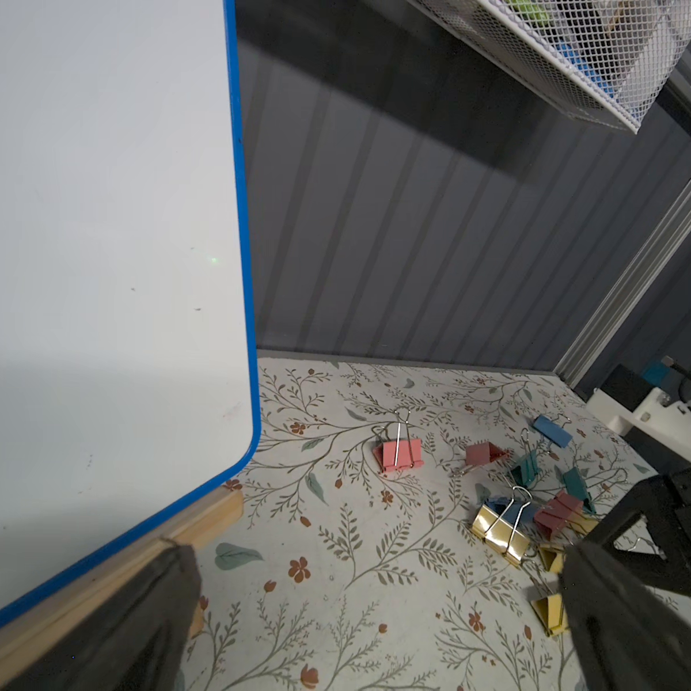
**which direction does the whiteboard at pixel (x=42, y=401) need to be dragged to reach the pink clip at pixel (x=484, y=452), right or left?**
right

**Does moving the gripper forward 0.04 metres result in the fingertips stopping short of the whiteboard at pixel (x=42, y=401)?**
yep

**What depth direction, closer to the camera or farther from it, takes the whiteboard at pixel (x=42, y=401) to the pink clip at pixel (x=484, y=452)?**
farther

